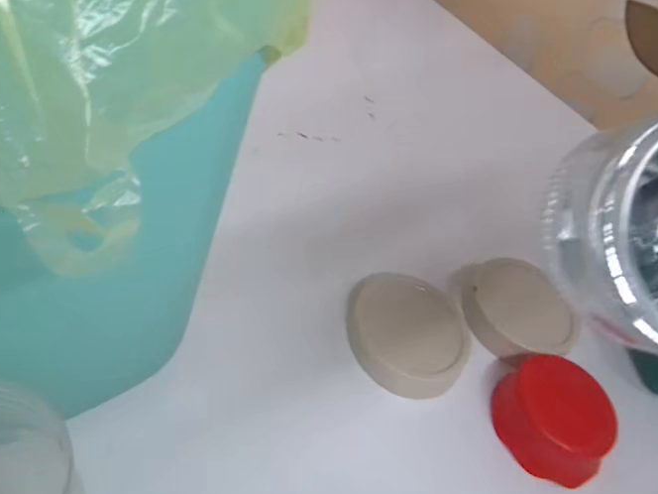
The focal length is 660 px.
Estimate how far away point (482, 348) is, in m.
0.459
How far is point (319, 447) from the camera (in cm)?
38.1
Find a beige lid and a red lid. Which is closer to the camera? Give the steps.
Beige lid: at (405, 324), depth: about 43.9 cm
Red lid: at (551, 411), depth: about 39.8 cm
Depths: 39.8 < 43.9
Answer: red lid
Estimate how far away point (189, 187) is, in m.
0.275
